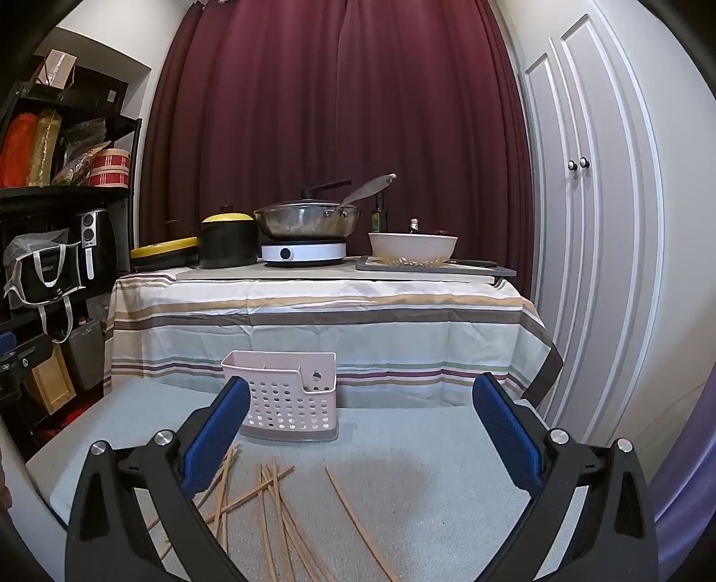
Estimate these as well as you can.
If I drew a straight line from the surface at (324, 448) to the surface at (167, 434), how long would it be (mm)? Number only.
Answer: 398
Is the surface at (228, 350) in excess of 250mm from the lens?
Answer: Yes.
What distance separates the surface at (167, 434) from the camera (mm)? Number only.
Answer: 63
camera to the surface at (258, 246) distance pls
I need it in mm. Number only.
Answer: 838
How far into the scene is the surface at (389, 531), counting from the camera (mm)? Number only.
Answer: 249
Judging by depth only, is the surface at (406, 466) nearer to the viewer than the surface at (562, 206)?
Answer: Yes.
